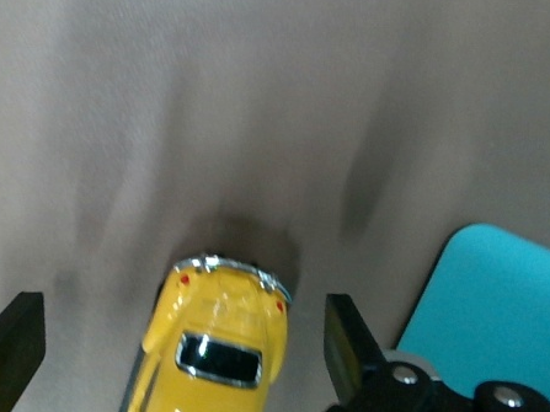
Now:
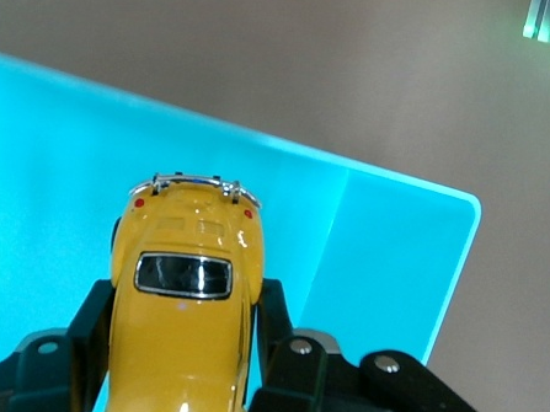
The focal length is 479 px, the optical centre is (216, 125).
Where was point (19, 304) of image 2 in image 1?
out of view
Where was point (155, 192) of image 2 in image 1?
moved
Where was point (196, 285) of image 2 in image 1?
moved
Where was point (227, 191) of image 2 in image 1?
moved
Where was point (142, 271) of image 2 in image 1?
moved
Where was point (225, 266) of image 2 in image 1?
moved
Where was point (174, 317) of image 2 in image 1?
moved
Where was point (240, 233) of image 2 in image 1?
moved
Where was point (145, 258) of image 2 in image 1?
moved
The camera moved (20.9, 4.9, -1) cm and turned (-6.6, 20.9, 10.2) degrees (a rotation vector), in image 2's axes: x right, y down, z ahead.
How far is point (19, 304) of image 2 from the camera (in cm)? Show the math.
In image 1: out of view, so can't triangulate
Depth by eye ≈ 26.4 cm
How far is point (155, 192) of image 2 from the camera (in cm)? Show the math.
In image 1: it moved, so can't triangulate
Depth by eye ≈ 16.0 cm
